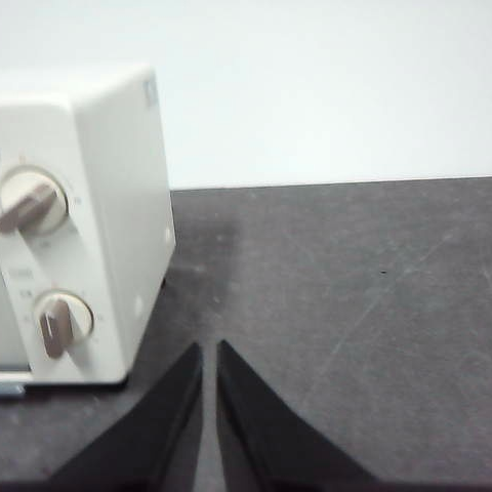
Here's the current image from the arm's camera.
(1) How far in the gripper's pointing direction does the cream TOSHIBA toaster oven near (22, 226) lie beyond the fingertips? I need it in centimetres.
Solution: About 12.7 centimetres along the axis.
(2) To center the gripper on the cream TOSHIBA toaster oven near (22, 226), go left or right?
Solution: Hmm, left.
